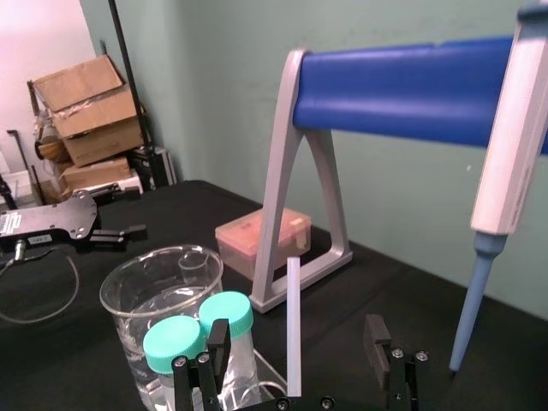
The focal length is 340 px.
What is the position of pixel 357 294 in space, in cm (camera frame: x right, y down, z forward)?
(9.6, 10.1, 40.4)

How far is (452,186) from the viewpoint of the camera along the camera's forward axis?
2.097 feet

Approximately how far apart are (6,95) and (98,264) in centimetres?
213.9

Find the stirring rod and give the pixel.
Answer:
(293,318)

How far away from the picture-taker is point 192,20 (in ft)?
3.81

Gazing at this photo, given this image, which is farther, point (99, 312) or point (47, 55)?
point (47, 55)

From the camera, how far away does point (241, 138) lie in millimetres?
1175

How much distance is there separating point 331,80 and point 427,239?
1.751 feet

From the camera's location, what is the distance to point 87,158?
1.67m

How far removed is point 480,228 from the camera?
19.1cm

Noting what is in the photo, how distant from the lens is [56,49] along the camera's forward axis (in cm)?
208.2

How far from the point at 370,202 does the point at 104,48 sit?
2050 millimetres

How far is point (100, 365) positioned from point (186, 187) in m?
0.52

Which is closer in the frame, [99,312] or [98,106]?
[99,312]

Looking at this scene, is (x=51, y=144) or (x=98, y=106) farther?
(x=51, y=144)

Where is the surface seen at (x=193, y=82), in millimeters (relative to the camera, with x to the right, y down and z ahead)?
(-322, -496, 1298)

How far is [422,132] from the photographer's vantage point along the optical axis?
0.24 m

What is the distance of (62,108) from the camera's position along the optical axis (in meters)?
1.53
